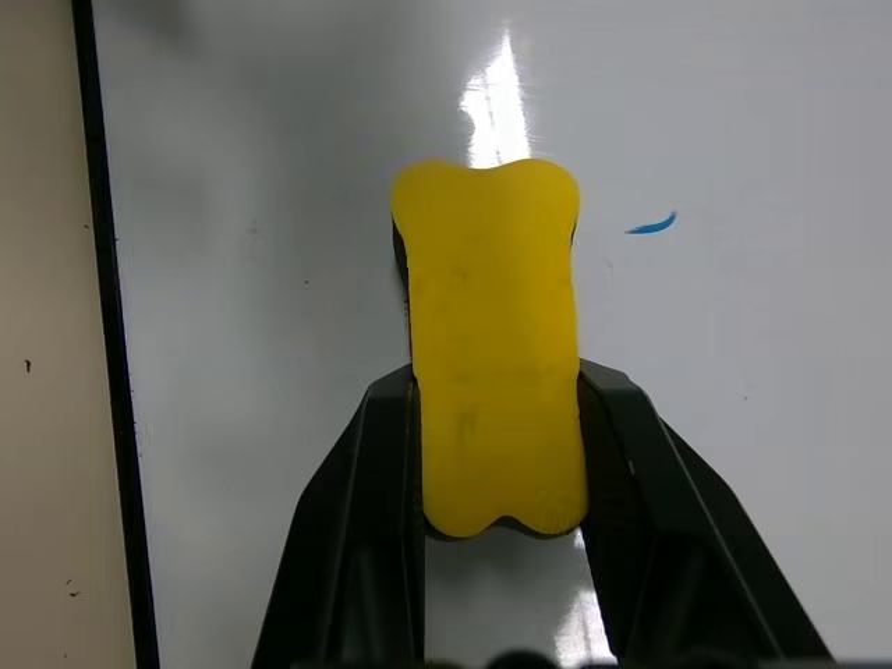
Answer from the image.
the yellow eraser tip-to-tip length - 6 centimeters
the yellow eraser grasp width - 3 centimeters
